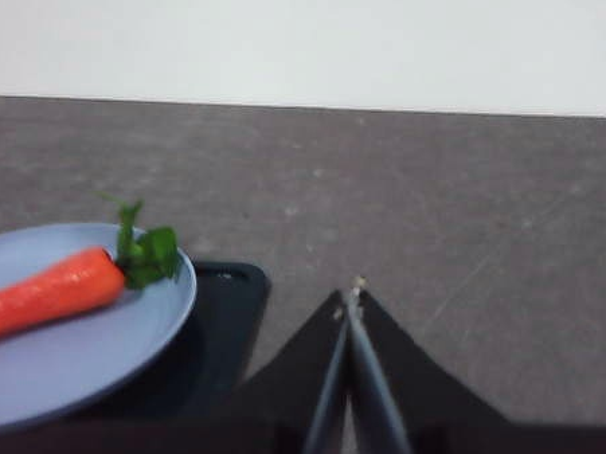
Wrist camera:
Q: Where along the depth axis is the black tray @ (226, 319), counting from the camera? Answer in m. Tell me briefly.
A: Along the camera's viewing axis, the black tray @ (226, 319) is 0.411 metres out.
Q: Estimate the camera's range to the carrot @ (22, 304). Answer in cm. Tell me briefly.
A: The camera is separated from the carrot @ (22, 304) by 38.4 centimetres.
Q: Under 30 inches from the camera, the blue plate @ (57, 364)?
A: Yes
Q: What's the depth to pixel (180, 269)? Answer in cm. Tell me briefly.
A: Pixel (180, 269) is at a depth of 42.8 centimetres.
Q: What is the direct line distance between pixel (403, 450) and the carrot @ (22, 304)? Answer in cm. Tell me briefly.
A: The segment joining pixel (403, 450) and the carrot @ (22, 304) has a length of 35.6 centimetres.
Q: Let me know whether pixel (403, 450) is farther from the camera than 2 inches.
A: Yes
